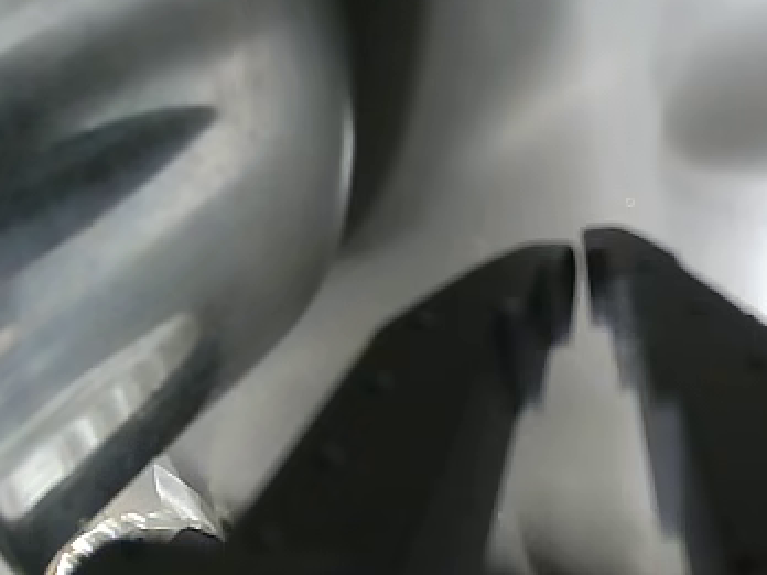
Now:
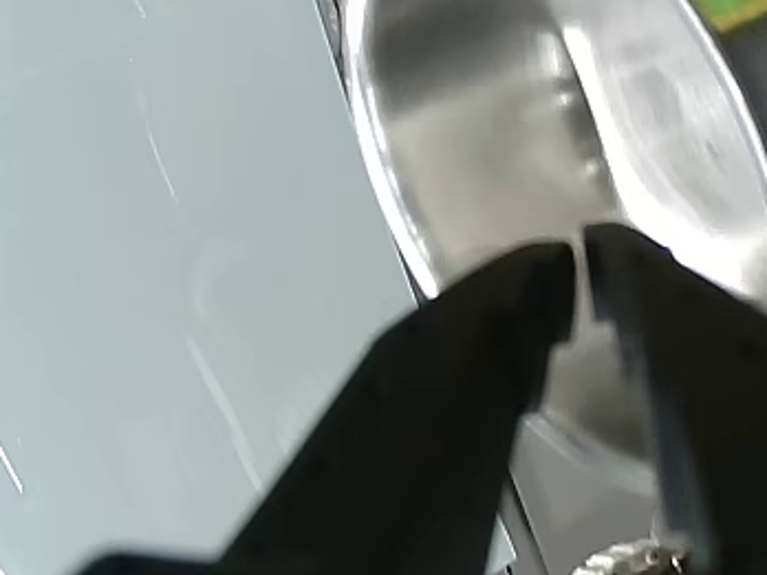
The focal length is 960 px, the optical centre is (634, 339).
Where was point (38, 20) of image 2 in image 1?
out of view
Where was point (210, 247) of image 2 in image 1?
out of view
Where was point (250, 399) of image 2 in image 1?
out of view
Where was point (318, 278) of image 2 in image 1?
out of view
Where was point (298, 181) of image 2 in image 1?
out of view
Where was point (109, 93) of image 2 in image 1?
out of view
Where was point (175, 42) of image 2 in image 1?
out of view
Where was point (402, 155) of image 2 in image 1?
out of view
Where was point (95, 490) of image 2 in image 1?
out of view
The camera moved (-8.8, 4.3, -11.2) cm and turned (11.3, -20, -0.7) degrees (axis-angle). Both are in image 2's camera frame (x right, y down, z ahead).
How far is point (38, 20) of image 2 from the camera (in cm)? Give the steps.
Match in image 1: out of view, so can't triangulate
Depth ~ 46.7 cm
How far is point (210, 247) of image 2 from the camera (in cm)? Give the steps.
Match in image 1: out of view, so can't triangulate
Depth ~ 54.1 cm
